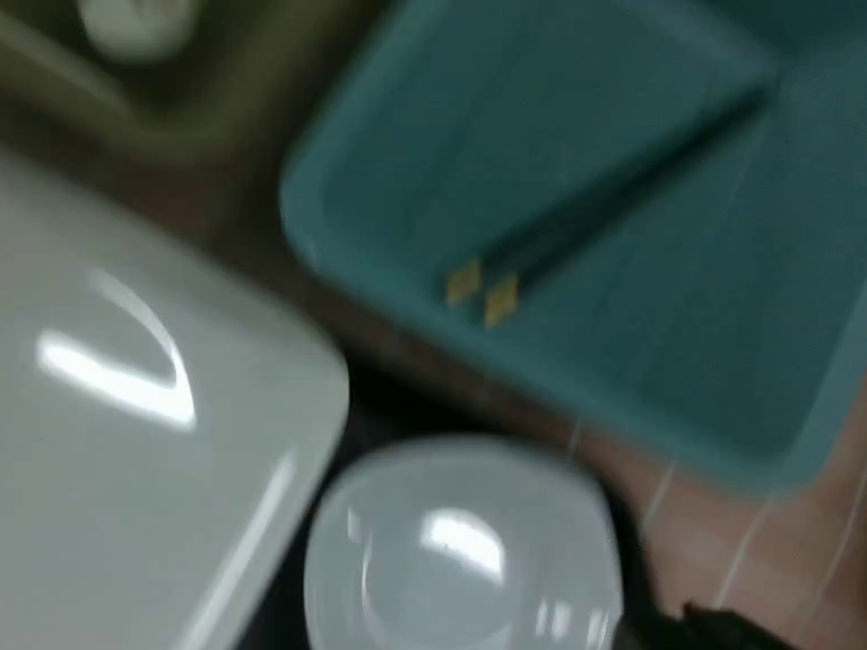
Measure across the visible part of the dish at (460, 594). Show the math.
True size ≈ 12.2 cm
Edge pixels: (304, 610), (621, 583)
Size in pixels = sqrt((621 - 304)^2 + (610 - 583)^2) = 318 px
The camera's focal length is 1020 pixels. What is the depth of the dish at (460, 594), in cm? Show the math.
Depth = focal length * true size / size in pixels = 1020 * 12.2 / 318 = 39.1 cm
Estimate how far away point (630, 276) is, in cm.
41.9
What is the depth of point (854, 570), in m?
0.439
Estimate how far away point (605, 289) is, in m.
0.415
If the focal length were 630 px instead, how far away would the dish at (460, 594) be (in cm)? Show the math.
Depth = focal length * true size / size in pixels = 630 * 12.2 / 318 = 24.2 cm
